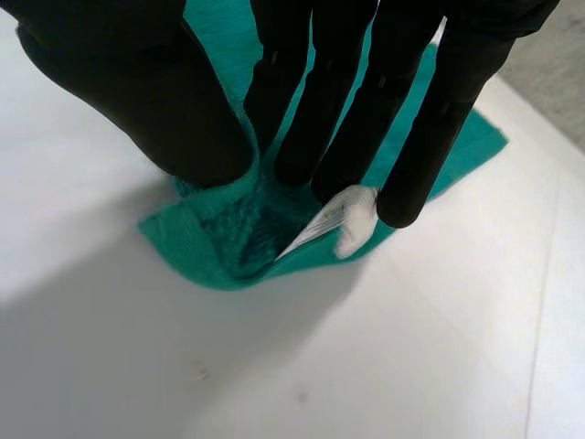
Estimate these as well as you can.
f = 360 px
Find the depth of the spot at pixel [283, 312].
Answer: 135 mm
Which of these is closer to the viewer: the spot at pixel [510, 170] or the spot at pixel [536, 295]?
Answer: the spot at pixel [536, 295]
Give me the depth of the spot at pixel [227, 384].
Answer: 111 mm
